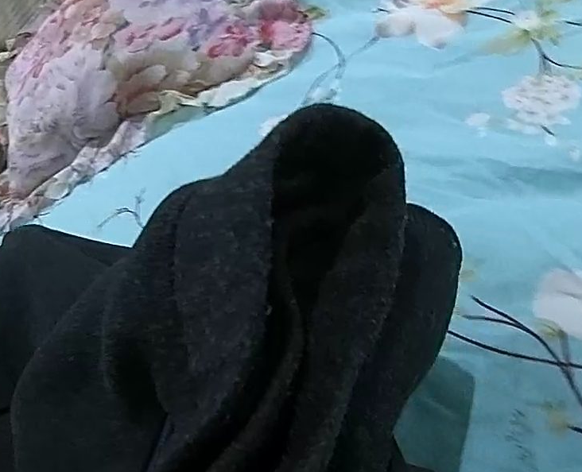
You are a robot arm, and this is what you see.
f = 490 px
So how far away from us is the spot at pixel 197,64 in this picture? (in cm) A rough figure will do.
Its depth is about 45cm.
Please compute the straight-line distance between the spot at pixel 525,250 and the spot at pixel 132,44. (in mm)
It comes to 429mm.
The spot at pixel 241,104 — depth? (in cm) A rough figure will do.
41cm or so.
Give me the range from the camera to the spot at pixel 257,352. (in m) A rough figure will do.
Depth: 0.09m.
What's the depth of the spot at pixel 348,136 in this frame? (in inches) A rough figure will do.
4in or so.
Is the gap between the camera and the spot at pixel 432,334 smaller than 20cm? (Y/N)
Y
